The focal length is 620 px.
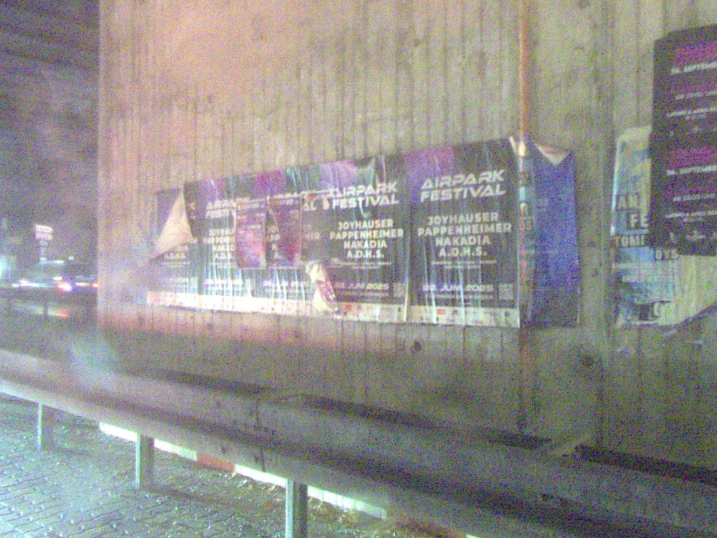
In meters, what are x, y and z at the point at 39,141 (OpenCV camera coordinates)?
(-8.99, -3.49, 17.39)

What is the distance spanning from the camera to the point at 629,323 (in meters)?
2.46

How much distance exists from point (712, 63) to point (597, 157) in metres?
0.52

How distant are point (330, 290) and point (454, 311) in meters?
0.76

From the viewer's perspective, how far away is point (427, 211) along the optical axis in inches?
120

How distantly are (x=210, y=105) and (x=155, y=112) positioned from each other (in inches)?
26.9

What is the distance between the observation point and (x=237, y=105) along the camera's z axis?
154 inches

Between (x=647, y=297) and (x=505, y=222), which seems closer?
(x=647, y=297)

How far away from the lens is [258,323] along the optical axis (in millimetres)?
3781

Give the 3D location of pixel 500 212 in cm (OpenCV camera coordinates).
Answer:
(65, -25, 283)

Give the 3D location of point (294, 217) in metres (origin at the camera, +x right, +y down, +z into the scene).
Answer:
(-0.38, -0.30, 3.64)

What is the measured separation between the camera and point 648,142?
2.43 metres

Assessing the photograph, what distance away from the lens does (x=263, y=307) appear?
376 cm

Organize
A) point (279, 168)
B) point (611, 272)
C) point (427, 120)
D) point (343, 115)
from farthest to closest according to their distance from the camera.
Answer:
point (279, 168), point (343, 115), point (427, 120), point (611, 272)

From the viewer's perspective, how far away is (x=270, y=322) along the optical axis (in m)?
3.72

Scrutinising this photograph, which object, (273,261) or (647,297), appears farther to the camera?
(273,261)

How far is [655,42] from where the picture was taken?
239 centimetres

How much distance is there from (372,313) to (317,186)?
2.55ft

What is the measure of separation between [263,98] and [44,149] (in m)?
17.3

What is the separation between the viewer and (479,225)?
9.48 feet

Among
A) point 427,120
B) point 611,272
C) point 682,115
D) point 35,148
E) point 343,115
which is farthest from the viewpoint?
point 35,148

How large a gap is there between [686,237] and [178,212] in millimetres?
3153

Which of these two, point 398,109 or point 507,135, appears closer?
point 507,135
